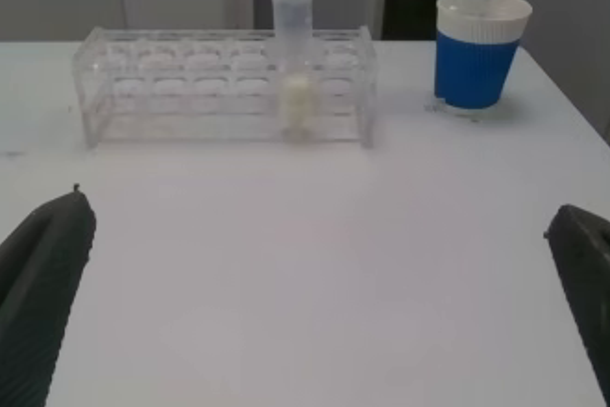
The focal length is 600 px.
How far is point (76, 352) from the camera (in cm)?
32.8
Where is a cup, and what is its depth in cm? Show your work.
Position in the image: (483, 17)
Opposite edges: (437, 29), (513, 57)
Span in pixels = √((513 - 437)² + (57 - 29)²) = 81 px
Physical span ≈ 6.8 cm
Depth = focal length × physical span / span in pixels = 600 × 6.8 / 81 = 50.4 cm
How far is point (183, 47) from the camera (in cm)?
52.3
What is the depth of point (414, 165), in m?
0.474
